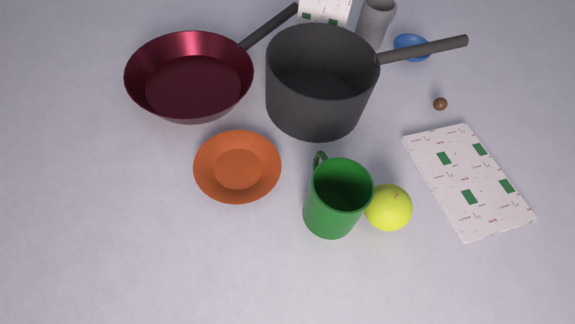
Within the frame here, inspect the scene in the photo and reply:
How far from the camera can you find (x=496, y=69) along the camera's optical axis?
0.763 metres

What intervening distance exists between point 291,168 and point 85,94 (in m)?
0.419

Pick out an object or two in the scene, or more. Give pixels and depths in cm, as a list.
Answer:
- plate [237,167]: 55.3 cm
- ball [440,103]: 65.2 cm
- pot [328,76]: 69.3 cm
- book [467,182]: 57.0 cm

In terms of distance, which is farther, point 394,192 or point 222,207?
point 222,207

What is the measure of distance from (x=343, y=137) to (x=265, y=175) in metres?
0.173

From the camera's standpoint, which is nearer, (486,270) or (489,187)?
(486,270)

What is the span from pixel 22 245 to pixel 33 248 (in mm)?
16

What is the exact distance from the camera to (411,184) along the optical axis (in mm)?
570

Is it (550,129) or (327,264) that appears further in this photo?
(550,129)

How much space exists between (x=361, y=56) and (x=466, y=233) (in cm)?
36.1

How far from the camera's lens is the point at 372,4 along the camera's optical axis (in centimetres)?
72.5

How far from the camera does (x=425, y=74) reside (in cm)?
73.1

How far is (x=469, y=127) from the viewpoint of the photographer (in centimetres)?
64.1

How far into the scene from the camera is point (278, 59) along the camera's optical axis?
0.632 m

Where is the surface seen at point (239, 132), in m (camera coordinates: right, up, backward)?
(-0.087, 0.054, -0.579)

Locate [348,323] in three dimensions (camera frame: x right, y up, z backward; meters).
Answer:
(0.083, -0.221, -0.441)

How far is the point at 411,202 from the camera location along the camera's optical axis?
48.4 centimetres

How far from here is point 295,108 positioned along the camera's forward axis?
53.4 cm
